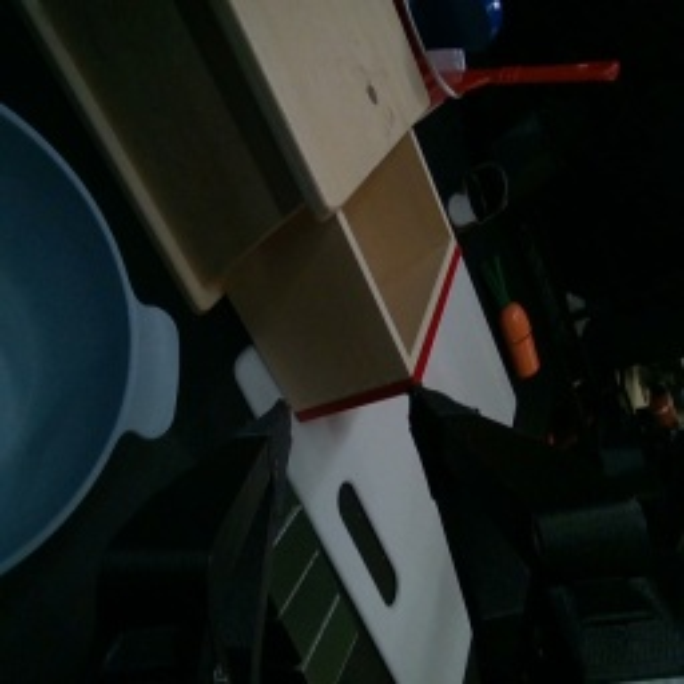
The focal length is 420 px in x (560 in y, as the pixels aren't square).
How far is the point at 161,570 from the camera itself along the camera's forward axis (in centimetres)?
6.9

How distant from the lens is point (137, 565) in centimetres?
7.0

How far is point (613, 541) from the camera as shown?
0.07 metres

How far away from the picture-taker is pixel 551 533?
0.07 m

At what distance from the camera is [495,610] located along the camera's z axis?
101mm

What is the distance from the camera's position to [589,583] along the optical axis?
71mm
